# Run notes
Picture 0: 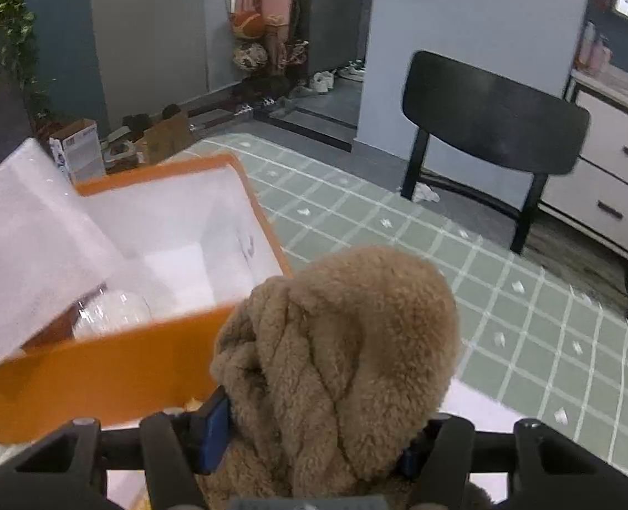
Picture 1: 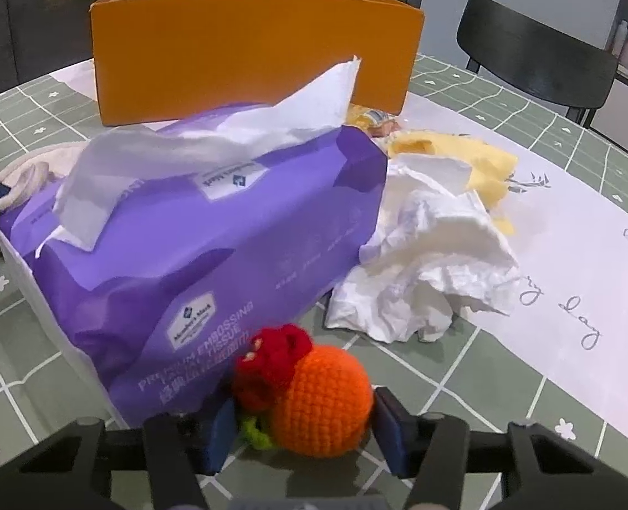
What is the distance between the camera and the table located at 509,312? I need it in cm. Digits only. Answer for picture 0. 42.1
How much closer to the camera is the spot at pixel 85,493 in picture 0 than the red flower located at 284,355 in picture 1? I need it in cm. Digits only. 6.9
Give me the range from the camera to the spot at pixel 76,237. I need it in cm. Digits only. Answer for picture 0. 18.9
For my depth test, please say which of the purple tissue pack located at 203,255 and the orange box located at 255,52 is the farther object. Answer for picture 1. orange box
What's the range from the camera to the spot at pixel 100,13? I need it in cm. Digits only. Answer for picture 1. 25.4
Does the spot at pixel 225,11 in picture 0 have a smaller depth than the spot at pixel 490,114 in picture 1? nope
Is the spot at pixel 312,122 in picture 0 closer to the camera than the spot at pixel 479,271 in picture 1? nope
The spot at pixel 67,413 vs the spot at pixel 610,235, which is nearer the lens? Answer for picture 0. spot at pixel 67,413
